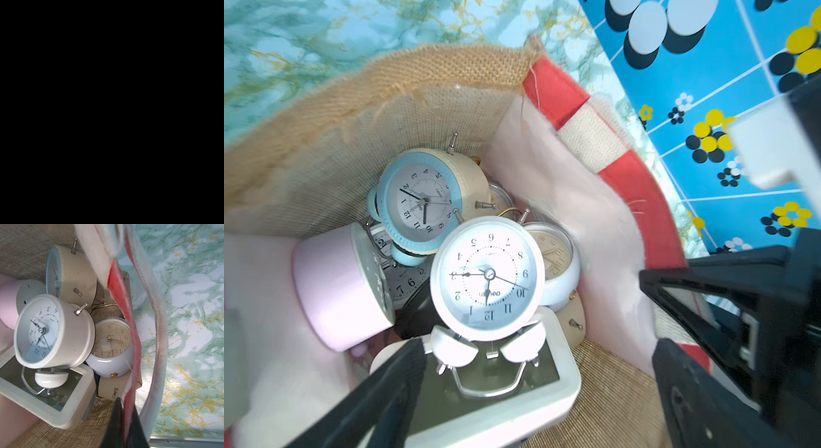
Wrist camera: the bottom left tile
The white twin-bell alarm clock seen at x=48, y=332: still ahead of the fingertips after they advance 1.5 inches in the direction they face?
Yes
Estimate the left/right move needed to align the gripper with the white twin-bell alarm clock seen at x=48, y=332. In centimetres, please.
From here, 7.8 centimetres left.
